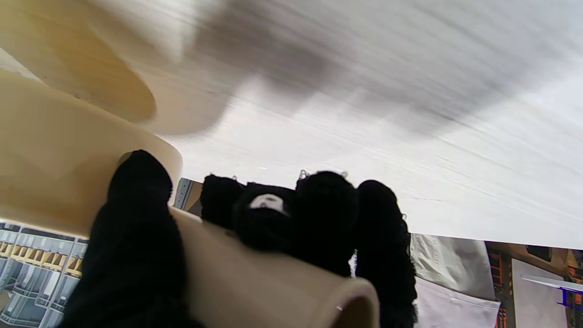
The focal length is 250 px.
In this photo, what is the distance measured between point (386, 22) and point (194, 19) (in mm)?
69

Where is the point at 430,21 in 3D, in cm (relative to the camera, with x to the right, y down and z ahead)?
(4.1, -4.2, 6.9)

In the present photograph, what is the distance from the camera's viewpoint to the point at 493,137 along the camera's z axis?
0.384 feet

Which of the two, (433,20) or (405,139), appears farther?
(405,139)

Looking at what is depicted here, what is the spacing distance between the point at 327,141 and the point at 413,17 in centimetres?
10.5

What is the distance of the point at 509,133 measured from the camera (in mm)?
111

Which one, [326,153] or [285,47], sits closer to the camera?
[285,47]

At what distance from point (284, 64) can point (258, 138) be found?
4.00 inches

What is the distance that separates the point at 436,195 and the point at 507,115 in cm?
15.0

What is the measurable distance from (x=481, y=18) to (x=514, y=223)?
0.295 meters

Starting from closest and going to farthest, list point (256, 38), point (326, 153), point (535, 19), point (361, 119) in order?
point (535, 19), point (256, 38), point (361, 119), point (326, 153)

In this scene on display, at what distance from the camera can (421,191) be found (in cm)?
23.1

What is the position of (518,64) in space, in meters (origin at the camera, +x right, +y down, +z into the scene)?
(0.072, -0.032, 0.075)

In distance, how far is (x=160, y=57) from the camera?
0.126 meters

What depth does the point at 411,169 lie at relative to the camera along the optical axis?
18.3 cm

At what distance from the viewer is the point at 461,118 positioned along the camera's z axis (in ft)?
0.359

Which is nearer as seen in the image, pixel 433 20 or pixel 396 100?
pixel 433 20

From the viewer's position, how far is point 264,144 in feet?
0.699

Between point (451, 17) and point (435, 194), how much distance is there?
199 millimetres

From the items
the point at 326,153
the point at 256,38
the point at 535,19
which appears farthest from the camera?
the point at 326,153

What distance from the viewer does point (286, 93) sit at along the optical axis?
0.412ft

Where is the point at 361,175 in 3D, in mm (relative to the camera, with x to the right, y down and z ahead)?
(72, 6, 228)

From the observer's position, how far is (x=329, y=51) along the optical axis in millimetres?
90
